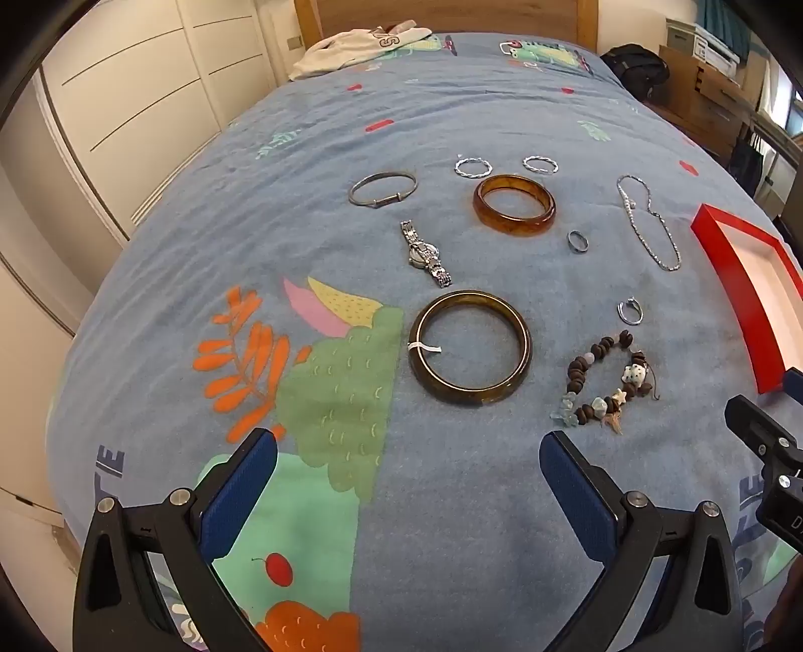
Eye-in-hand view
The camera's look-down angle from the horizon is 57°.
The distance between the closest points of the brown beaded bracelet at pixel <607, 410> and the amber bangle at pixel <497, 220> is 10 cm.
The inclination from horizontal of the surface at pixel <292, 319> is 0°.
